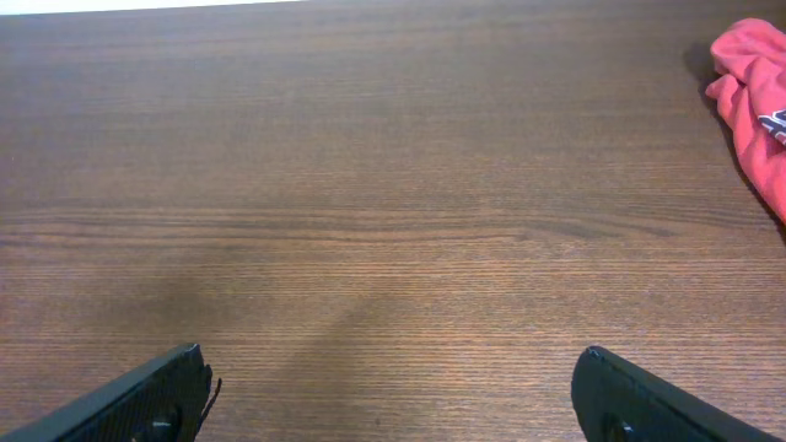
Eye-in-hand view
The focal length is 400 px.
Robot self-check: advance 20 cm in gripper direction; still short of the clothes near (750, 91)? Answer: Yep.
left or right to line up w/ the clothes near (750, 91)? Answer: Right.
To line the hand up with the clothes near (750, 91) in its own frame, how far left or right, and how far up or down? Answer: Right by 30.2 cm and up by 3.2 cm.
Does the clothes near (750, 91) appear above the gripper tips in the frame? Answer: Yep.
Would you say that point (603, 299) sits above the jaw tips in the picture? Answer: Yep.
